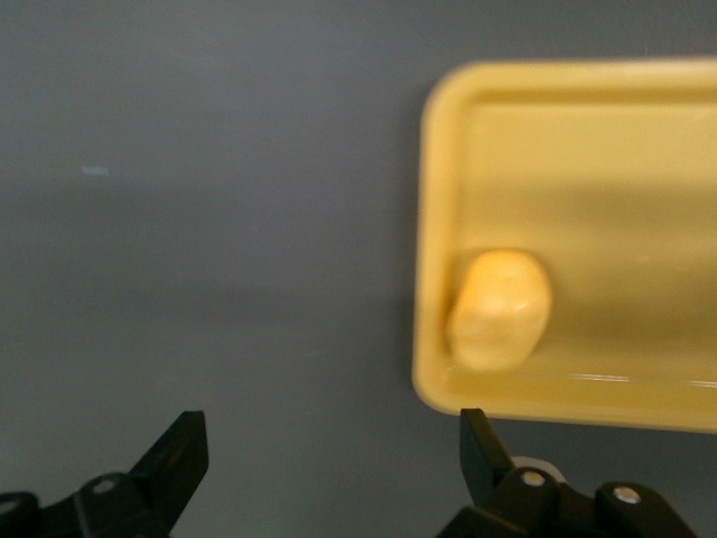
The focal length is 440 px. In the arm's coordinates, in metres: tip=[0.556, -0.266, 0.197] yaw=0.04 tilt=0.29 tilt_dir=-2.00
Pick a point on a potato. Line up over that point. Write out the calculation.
Potato: at (500, 308)
Going straight down, the gripper lands at: (381, 266)
Offset right in the image ≈ 0.087 m
Offset up in the image ≈ -0.011 m
Image right, in the arm's axes = (cos(yaw), sin(yaw)) = (cos(0.04), sin(0.04)) = (0.999, 0.040)
Image up, in the arm's axes = (-sin(yaw), cos(yaw)) = (-0.040, 0.999)
Move = offset right × image right + offset up × image up = 0.087 × (0.999, 0.040) + (-0.011) × (-0.040, 0.999) = (0.087, -0.008) m
New position = tip + move = (0.556, -0.266) + (0.087, -0.008) = (0.643, -0.274) m
Length of the move = √(0.087² + (-0.008)²) = 0.087 m
Lined up already (within 0.02 m)? 0.087 ≥ 0.02, so no
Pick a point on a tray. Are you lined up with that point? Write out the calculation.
Tray: at (583, 146)
Going straight down, the gripper lands at: (381, 266)
Offset right in the image ≈ 0.142 m
Offset up in the image ≈ 0.092 m
Image right, in the arm's axes = (cos(yaw), sin(yaw)) = (cos(0.04), sin(0.04)) = (0.999, 0.040)
Image up, in the arm's axes = (-sin(yaw), cos(yaw)) = (-0.040, 0.999)
Move = offset right × image right + offset up × image up = 0.142 × (0.999, 0.040) + 0.092 × (-0.040, 0.999) = (0.138, 0.098) m
New position = tip + move = (0.556, -0.266) + (0.138, 0.098) = (0.694, -0.168) m
Length of the move = √(0.138² + 0.098²) = 0.169 m
Lined up (within 0.02 m)? 0.169 ≥ 0.02, so no
